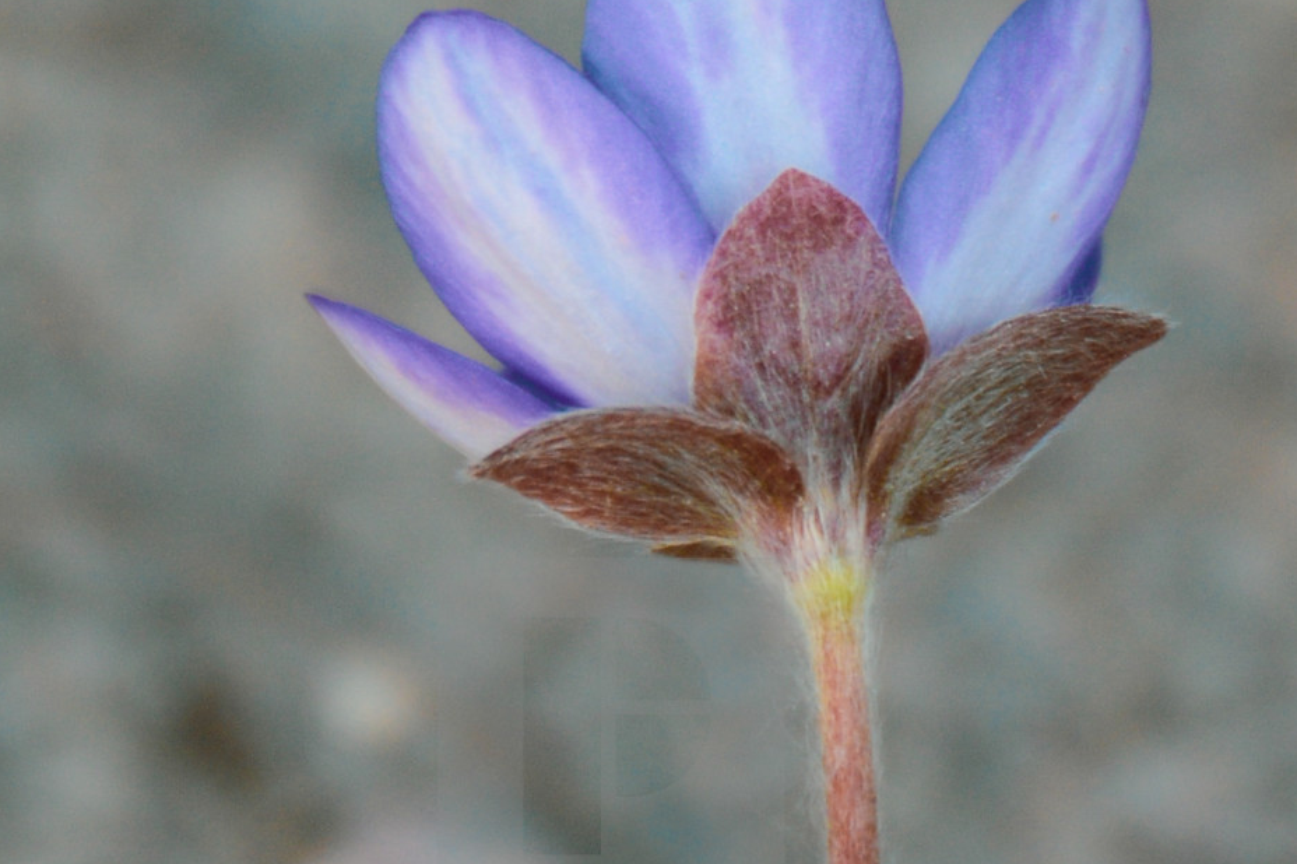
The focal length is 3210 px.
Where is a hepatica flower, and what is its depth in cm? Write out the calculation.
Location: (752, 231)
Edge pixels: (323, 301), (1111, 202)
Span in pixels = sqrt((1111 - 323)^2 + (301 - 202)^2) = 794 px
Actual span ≈ 2.2 cm
Distance from the camera = focal length * actual span / span in pixels = 3210 * 2.2 / 794 = 8.9 cm
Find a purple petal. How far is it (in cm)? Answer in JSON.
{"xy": [1029, 153], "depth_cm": 8.6}
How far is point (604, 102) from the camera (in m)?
0.086
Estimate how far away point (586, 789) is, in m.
0.162
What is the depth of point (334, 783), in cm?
16.0
